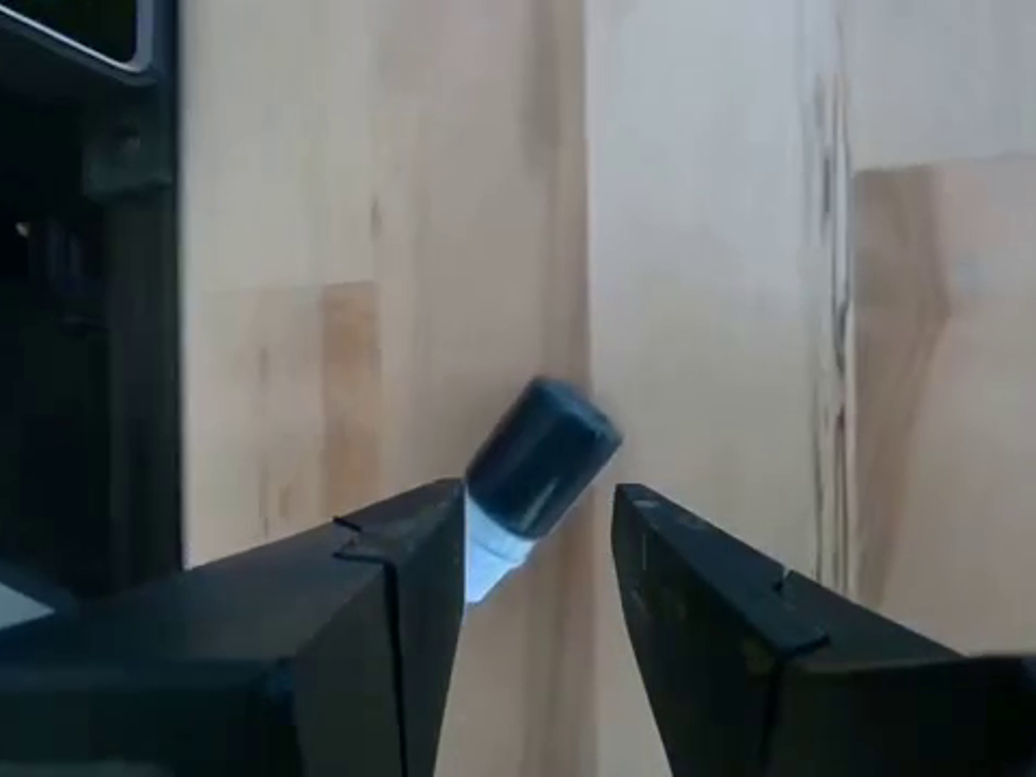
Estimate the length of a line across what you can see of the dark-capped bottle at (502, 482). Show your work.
Physical span ≈ 1.9 cm
Opposite edges: (473, 459), (555, 525)
Span in pixels = √((555 − 473)² + (525 − 459)²) = 105 px
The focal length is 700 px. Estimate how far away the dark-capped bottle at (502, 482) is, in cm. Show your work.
Distance = focal length × physical span ÷ span in pixels = 700 × 1.9 ÷ 105 = 12.7 cm
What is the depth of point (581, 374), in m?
0.13
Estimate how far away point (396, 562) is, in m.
0.07
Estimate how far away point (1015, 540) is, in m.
0.11
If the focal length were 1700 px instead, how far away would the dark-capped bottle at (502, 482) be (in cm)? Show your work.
Distance = focal length × physical span ÷ span in pixels = 1700 × 1.9 ÷ 105 = 30.8 cm
